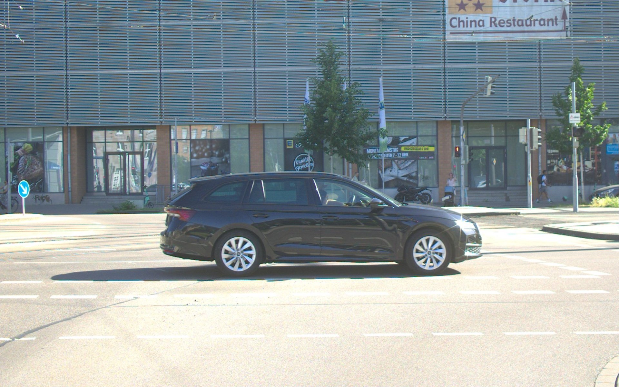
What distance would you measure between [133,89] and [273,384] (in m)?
56.2

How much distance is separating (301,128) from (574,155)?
15580mm

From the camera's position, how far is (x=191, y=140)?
6340 cm

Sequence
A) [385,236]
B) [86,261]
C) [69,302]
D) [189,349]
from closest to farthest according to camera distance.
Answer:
[189,349]
[69,302]
[385,236]
[86,261]

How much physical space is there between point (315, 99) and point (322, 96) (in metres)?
6.56

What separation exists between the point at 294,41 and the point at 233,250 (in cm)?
4803

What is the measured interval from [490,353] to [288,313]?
3037 millimetres

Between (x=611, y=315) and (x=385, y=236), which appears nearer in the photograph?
(x=611, y=315)

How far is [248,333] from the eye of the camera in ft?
34.2

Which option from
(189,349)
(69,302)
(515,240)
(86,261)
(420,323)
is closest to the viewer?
(189,349)

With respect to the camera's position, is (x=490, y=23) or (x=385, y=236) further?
(x=490, y=23)

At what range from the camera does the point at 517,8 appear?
6193cm

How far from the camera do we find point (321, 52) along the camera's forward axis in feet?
205

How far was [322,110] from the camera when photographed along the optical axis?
5392cm

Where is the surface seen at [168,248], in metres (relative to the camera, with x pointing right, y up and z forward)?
(-1.91, -0.80, 15.19)

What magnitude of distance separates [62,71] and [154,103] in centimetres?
561

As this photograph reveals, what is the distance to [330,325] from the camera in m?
11.1

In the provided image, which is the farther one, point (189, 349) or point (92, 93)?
point (92, 93)

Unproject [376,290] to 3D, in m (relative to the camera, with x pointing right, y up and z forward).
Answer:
(0.87, -1.26, 13.96)

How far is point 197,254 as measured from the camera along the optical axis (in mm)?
15360

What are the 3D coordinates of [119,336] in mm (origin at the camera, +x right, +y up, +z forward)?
(-1731, -1342, 10170)

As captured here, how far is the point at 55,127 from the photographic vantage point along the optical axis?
63.7m

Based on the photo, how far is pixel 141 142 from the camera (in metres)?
65.7
